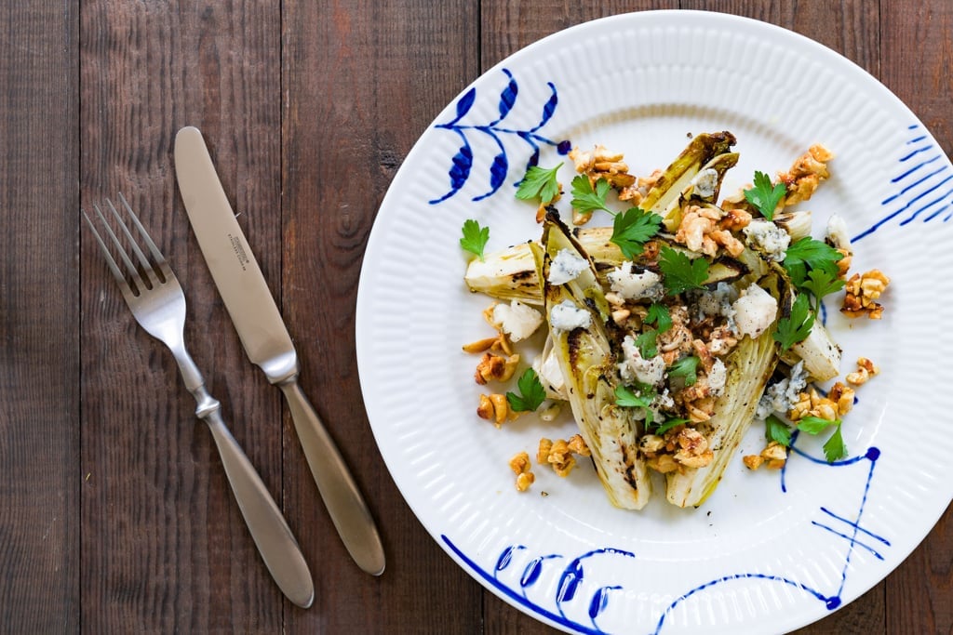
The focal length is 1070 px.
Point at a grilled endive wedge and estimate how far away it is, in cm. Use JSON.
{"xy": [593, 375], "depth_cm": 42.8}
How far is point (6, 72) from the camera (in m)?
0.477
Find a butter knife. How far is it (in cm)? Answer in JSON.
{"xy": [271, 343], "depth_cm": 46.3}
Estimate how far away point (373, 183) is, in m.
0.470
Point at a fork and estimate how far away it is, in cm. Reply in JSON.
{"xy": [168, 327], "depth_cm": 46.8}
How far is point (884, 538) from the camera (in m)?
0.441
